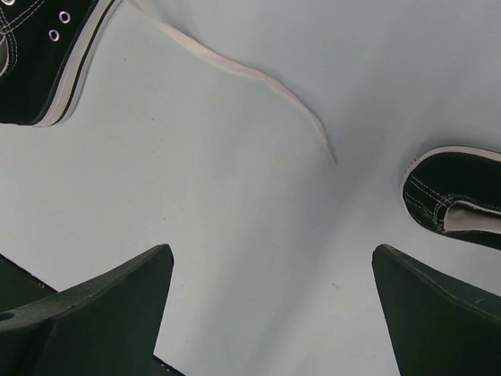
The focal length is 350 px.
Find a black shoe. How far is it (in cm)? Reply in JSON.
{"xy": [486, 198], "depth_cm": 21.3}
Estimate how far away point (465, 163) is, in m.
0.22
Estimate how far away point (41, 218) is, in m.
0.35
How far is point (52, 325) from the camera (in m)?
0.07
